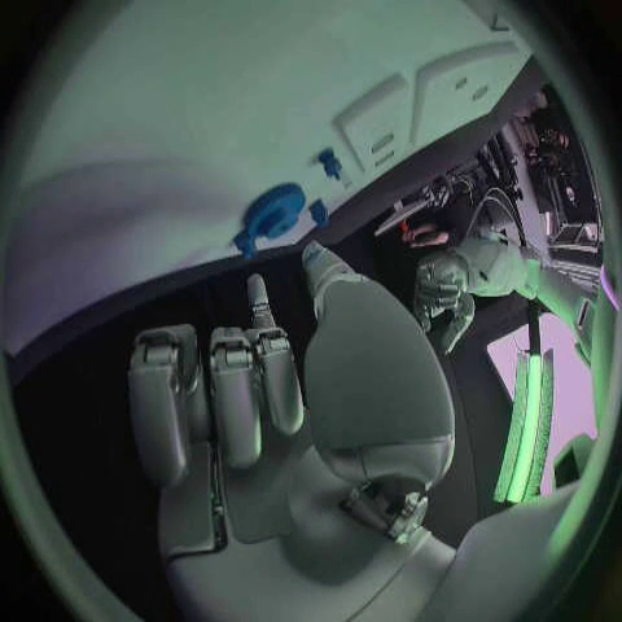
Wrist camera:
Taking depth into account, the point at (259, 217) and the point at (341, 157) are 0.085 m apart.
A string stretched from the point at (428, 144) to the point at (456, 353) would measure 2.310 m.
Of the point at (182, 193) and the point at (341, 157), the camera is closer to the point at (182, 193).
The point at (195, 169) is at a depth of 0.067 m.
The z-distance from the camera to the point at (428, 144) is 0.164 m.
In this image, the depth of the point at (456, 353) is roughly 1.644 m.
